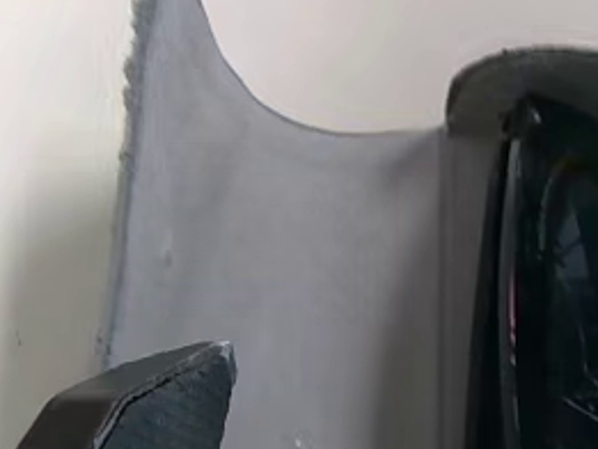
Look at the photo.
### Which of the two, the spot at pixel column 397, row 333 or the spot at pixel column 498, row 445, is further from the camera?
A: the spot at pixel column 397, row 333
B: the spot at pixel column 498, row 445
A

### Which is nearer to us in this shot, the spot at pixel column 509, row 282 or the spot at pixel column 434, row 8?
A: the spot at pixel column 434, row 8
B: the spot at pixel column 509, row 282
B

### As seen in the photo, which lies farther from the camera: the spot at pixel column 534, row 241 or the spot at pixel column 395, row 154?
A: the spot at pixel column 395, row 154
B: the spot at pixel column 534, row 241
A

### Estimate the distance from the camera to the spot at pixel column 512, row 264.
A: 6.9 centimetres
B: 11.8 centimetres
B

